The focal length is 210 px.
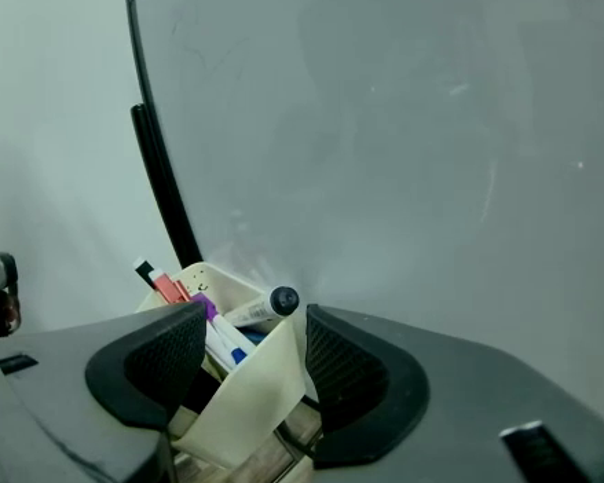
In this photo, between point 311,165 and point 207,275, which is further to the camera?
point 207,275

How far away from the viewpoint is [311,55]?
55mm

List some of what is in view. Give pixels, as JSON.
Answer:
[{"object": "cream marker holder", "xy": [244, 403]}, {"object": "white whiteboard marker", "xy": [252, 310]}]

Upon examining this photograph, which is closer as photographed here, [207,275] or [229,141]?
[229,141]

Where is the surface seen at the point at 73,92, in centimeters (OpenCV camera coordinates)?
(-58.2, -36.3, 24.2)

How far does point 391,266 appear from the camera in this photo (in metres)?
0.082

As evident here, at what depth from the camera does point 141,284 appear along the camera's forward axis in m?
0.513

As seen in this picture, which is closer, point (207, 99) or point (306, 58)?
point (306, 58)

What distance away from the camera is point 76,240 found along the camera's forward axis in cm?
34.7

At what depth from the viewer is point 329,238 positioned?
0.093 m

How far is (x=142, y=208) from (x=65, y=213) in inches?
8.47

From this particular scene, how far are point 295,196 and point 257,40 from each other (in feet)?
0.230

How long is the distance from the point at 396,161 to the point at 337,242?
4.1 cm

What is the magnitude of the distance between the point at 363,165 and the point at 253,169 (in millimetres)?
56

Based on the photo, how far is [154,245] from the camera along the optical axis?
0.534 metres

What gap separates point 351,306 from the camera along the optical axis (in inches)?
4.12

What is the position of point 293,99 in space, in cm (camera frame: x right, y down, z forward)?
(-0.1, -5.3, 6.7)

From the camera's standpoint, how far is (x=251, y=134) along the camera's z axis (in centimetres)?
8.7
